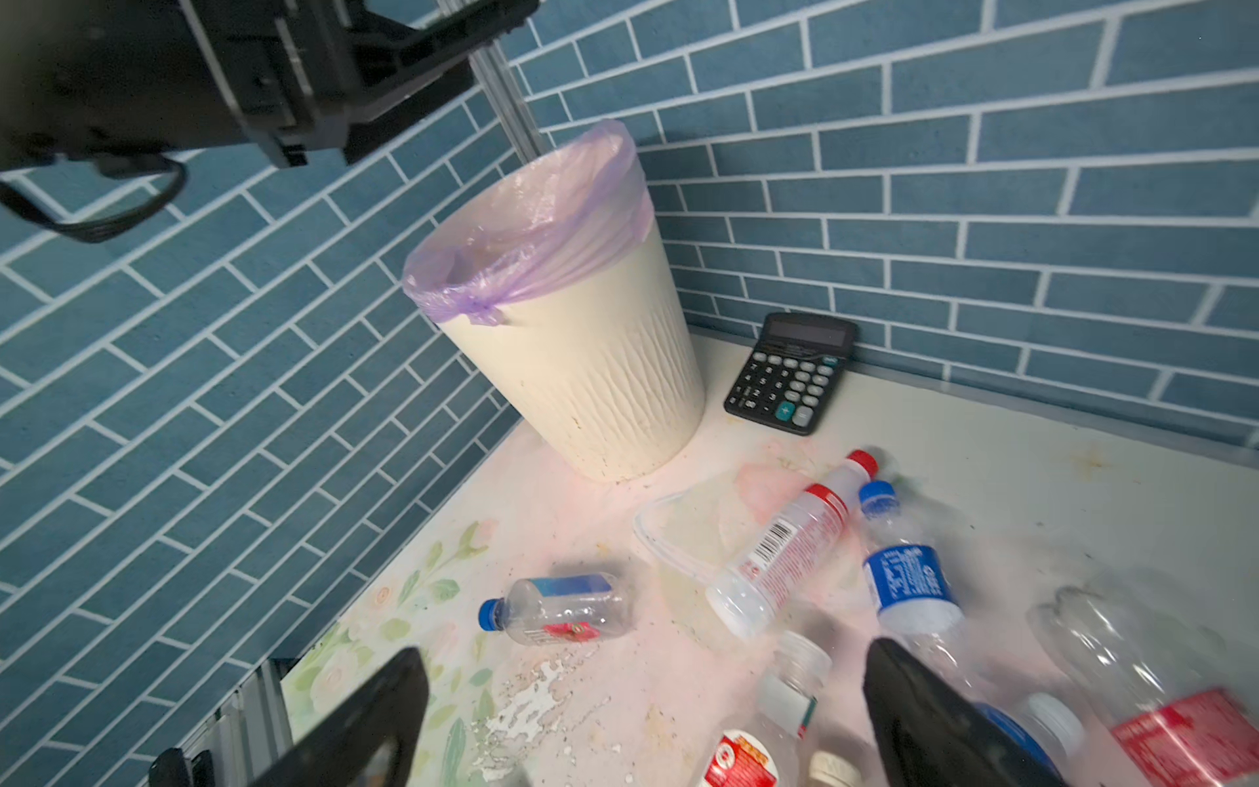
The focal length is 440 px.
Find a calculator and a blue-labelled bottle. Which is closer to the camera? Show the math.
Calculator: at (780, 395), depth ≈ 53.7 cm
Blue-labelled bottle: at (915, 605), depth ≈ 31.8 cm
Compare the depths: 31.8 < 53.7
Closer: blue-labelled bottle
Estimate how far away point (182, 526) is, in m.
0.516
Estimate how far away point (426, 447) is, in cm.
69.9
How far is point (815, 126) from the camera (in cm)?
40.8
